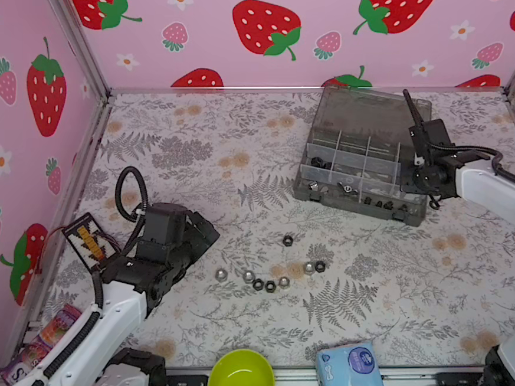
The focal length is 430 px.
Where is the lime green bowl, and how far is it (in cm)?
(240, 383), 76.0 cm
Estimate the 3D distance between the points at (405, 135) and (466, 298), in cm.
43.0
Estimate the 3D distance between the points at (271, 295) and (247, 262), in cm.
8.7
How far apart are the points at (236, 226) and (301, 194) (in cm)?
16.4
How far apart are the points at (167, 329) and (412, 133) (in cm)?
60.0
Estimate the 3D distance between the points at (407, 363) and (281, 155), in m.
0.531
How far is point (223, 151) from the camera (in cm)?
110.1
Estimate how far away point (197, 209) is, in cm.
99.6
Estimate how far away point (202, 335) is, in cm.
82.5
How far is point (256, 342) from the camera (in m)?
0.818
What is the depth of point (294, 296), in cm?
86.9
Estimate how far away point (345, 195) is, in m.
1.014
